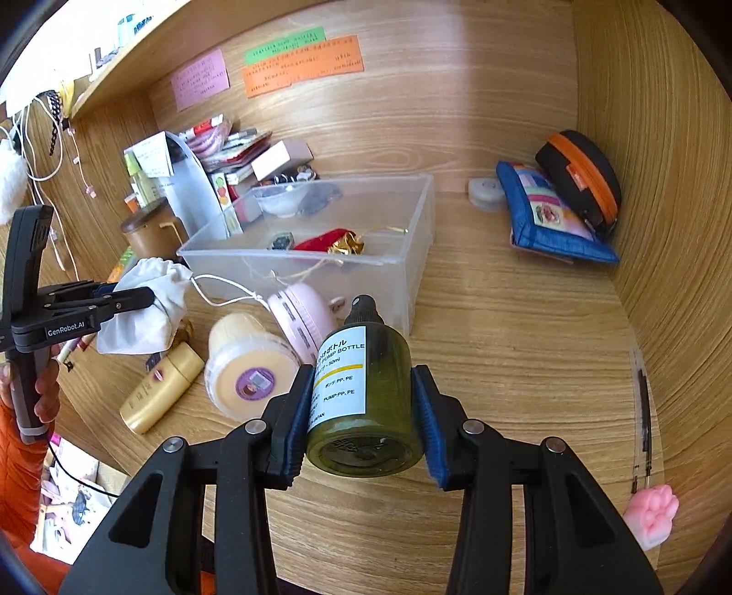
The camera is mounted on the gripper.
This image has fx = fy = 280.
Question: Suppose the white drawstring pouch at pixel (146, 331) and the green bottle at pixel (362, 432) trade spots. Would the white drawstring pouch then be the one farther right in the image?
Options: yes | no
Answer: yes

Question: Hauling the green bottle at pixel (362, 432) over to the white drawstring pouch, which side of the green bottle at pixel (362, 432) is the trailing side, right or left?
Options: left | right
Answer: right

Question: Comparing closeness to the camera, which of these claims is accurate: the white drawstring pouch is nearer or the green bottle at pixel (362, 432) is nearer?
Options: the white drawstring pouch is nearer | the green bottle is nearer
Answer: the green bottle is nearer

Question: Sliding a ruler held flat across the picture from its top edge downward, which of the green bottle at pixel (362, 432) or the white drawstring pouch does the ruler reach first?
Options: the green bottle | the white drawstring pouch
Answer: the white drawstring pouch

Question: If this image were a map with north pointing up, which of the green bottle at pixel (362, 432) or the white drawstring pouch would lie further north?
Options: the green bottle | the white drawstring pouch
Answer: the white drawstring pouch

